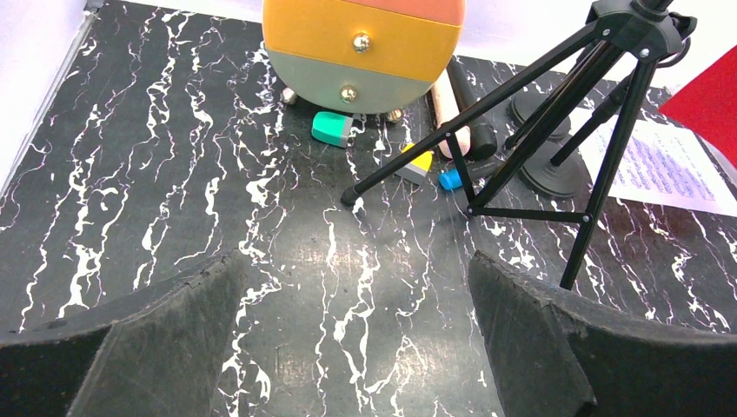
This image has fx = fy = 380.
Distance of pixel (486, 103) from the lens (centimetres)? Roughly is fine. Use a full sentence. In camera coordinates, pixel (486, 103) has a depth of 34 cm.
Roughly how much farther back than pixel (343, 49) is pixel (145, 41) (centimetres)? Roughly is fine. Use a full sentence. Behind pixel (343, 49), at a greater camera distance, sits pixel (145, 41), by 10 cm.
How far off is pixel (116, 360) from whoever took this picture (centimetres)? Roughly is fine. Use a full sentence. From the viewpoint of this photo, pixel (116, 360) is 7 cm away.
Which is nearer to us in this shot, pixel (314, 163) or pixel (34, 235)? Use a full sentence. Out of pixel (314, 163) and pixel (34, 235), closest to the camera is pixel (34, 235).
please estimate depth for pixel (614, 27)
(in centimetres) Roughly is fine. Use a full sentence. Pixel (614, 27) is at a depth of 27 cm.
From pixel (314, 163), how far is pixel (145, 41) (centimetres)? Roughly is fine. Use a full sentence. The segment joining pixel (314, 163) and pixel (145, 41) has a length of 33 cm.
